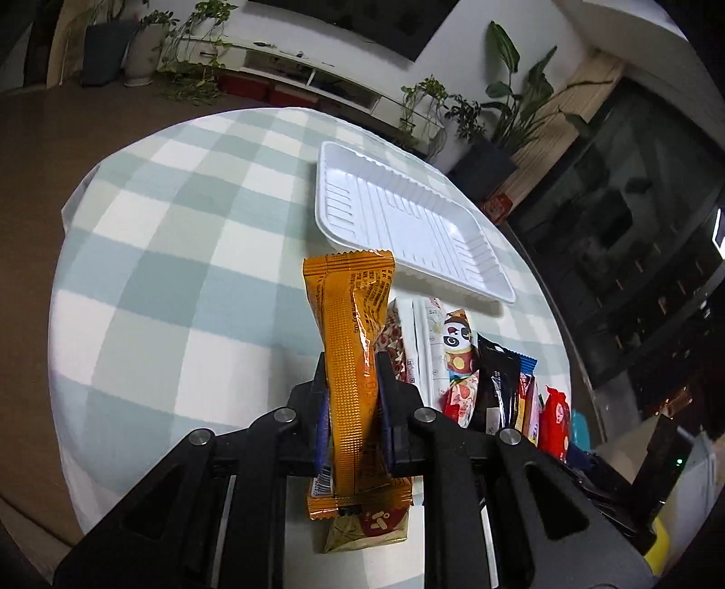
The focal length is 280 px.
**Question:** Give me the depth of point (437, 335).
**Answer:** I'd estimate 18.0 centimeters.

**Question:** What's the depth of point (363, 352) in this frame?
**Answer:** Roughly 9.8 centimeters.

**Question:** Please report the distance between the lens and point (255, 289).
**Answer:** The camera is 19.0 centimeters from point (255, 289).

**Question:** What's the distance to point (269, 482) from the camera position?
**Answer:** Approximately 4.8 centimeters.

